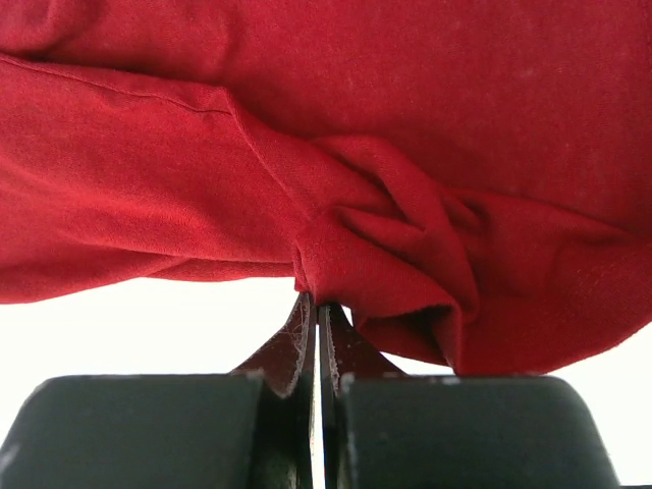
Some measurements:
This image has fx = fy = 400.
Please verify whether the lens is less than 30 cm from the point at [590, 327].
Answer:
yep
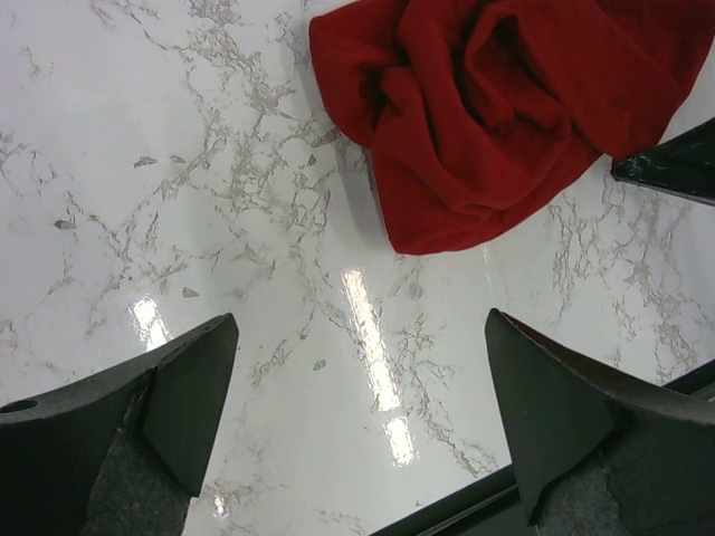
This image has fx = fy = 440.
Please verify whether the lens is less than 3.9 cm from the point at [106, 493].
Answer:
nope
